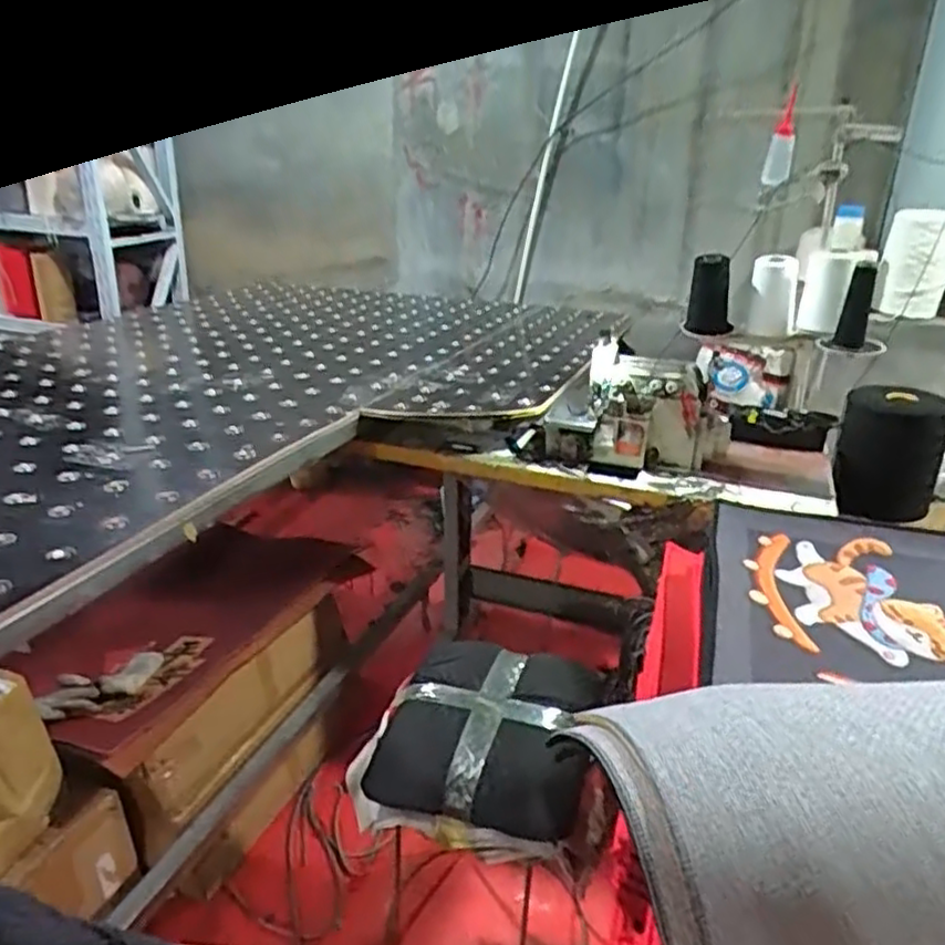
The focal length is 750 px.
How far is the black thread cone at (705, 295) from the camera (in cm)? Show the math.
Opposite edges: (705, 254), (708, 337)
Physical size ~ 18.9 cm
Apparent size = sqrt((708 - 705)**2 + (337 - 254)**2) = 83 px
Depth = focal length * physical size / apparent size = 750 * 18.9 / 83 = 170.8 cm
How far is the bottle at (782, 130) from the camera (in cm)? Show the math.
Opposite edges: (795, 83), (770, 188)
Physical size ~ 21.5 cm
Apparent size = sqrt((795 - 770)**2 + (188 - 83)**2) = 108 px
Depth = focal length * physical size / apparent size = 750 * 21.5 / 108 = 149.3 cm
